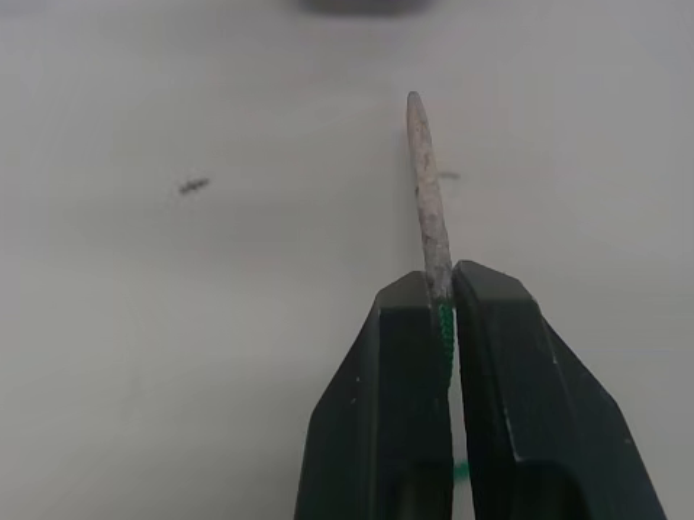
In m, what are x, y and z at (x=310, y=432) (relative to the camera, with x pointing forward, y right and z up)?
(0.068, -0.004, -0.020)

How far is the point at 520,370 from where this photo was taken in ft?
0.216

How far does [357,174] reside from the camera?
12.6 cm

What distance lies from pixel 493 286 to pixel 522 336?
13 millimetres

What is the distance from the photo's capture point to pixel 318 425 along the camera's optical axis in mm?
68

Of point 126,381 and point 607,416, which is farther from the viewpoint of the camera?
point 126,381

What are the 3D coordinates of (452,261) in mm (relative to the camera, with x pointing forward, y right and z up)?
(111, 21, 0)

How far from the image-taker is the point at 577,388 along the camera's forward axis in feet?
0.212

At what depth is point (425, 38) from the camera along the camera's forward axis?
139 mm

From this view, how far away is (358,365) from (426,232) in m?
0.042

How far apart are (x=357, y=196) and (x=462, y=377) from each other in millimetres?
56

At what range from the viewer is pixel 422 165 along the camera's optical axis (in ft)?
0.377

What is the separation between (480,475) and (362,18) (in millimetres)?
117

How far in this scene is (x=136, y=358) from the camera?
0.397 feet

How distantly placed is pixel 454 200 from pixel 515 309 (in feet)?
0.157

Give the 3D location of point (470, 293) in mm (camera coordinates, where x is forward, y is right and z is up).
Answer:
(81, 18, -5)

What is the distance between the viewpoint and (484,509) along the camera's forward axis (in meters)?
0.068

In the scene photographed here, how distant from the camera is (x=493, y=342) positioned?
0.070 m

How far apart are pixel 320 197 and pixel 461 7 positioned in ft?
0.207
